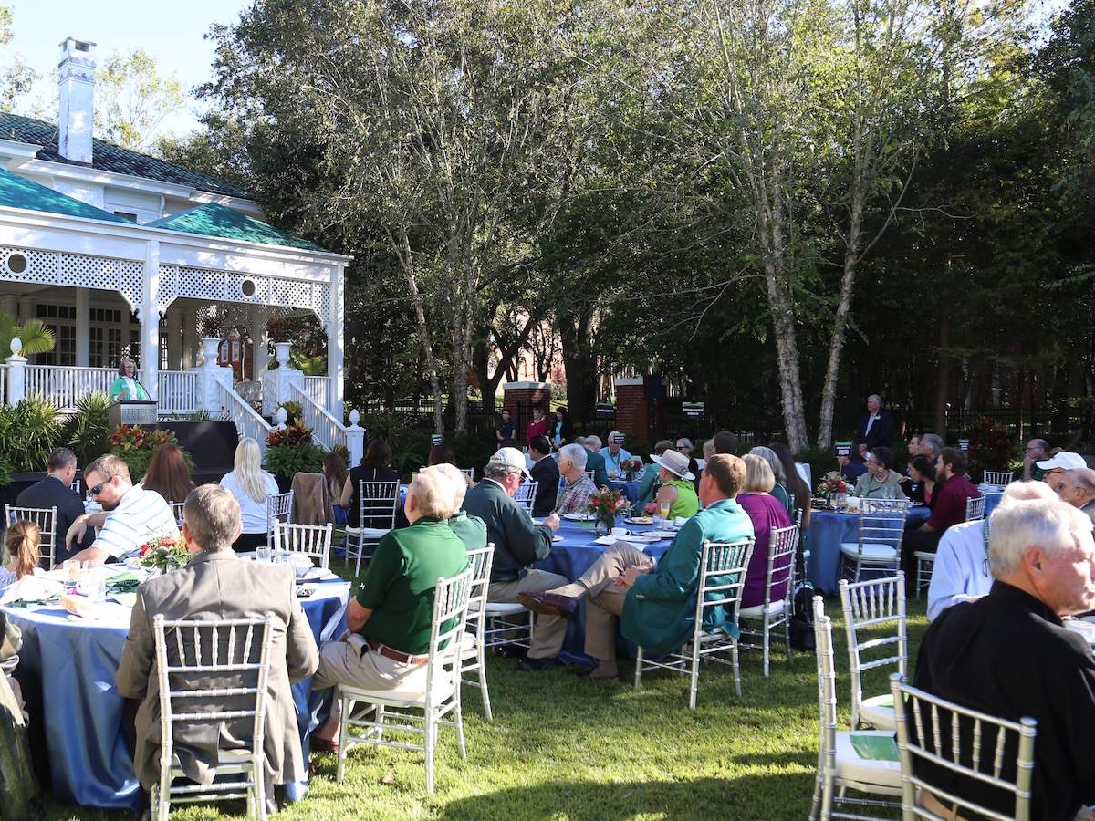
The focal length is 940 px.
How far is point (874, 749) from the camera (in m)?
3.871
